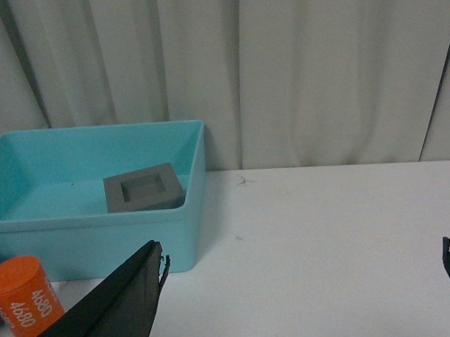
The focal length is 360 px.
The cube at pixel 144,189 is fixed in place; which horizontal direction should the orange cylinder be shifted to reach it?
right
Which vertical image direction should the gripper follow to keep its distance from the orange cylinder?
up
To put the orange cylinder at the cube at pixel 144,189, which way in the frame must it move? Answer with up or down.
up
